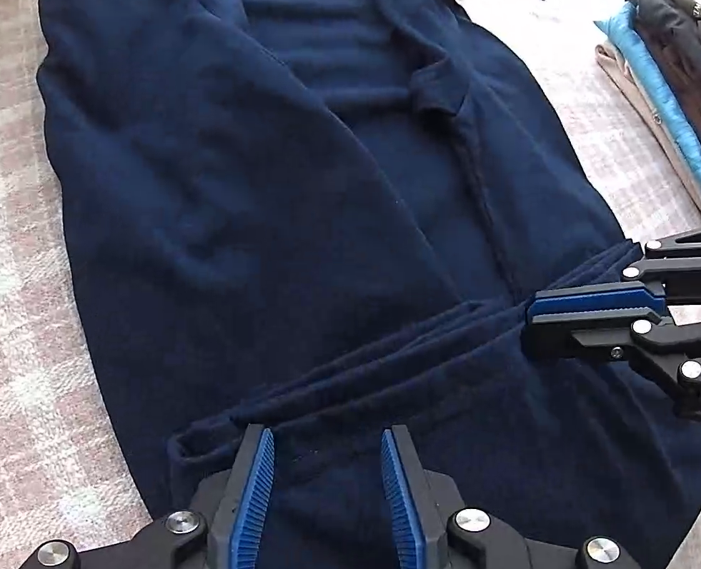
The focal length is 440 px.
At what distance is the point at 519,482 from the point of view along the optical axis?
5.93 inches

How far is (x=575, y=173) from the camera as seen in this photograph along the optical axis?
0.24 metres

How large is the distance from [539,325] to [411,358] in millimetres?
54

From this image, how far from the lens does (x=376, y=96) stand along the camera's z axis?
21.3cm

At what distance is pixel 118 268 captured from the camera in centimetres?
13.1

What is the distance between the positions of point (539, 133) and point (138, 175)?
0.23 metres

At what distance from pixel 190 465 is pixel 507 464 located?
0.12 metres

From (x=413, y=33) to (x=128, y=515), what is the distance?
27.7 cm

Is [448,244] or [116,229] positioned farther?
[448,244]

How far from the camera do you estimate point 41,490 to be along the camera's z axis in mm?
106

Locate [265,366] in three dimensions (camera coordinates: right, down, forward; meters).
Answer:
(-0.027, 0.026, 0.137)

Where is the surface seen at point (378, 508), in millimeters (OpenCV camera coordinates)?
(10, 72, 129)

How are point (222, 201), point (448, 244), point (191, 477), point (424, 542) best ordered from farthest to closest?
point (448, 244) → point (222, 201) → point (191, 477) → point (424, 542)

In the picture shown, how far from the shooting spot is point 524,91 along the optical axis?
259 mm

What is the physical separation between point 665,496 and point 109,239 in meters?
0.28

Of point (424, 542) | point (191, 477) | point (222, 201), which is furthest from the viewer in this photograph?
point (222, 201)

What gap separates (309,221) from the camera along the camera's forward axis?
157 mm

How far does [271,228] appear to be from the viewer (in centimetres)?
15.3

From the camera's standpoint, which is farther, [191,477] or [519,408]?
[519,408]

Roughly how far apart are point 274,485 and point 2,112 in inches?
7.94

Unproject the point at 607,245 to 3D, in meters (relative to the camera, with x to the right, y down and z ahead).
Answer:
(0.151, -0.026, 0.227)

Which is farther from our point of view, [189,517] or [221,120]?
[221,120]

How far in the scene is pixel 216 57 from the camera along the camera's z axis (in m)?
0.16
